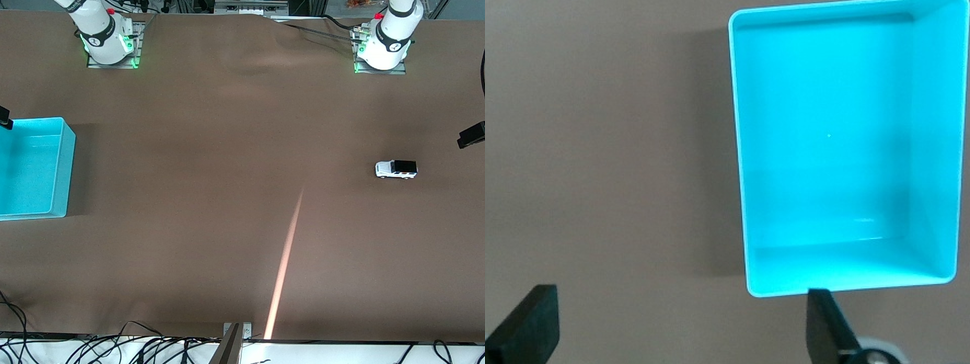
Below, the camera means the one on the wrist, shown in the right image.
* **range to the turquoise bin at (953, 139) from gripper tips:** 414 millimetres
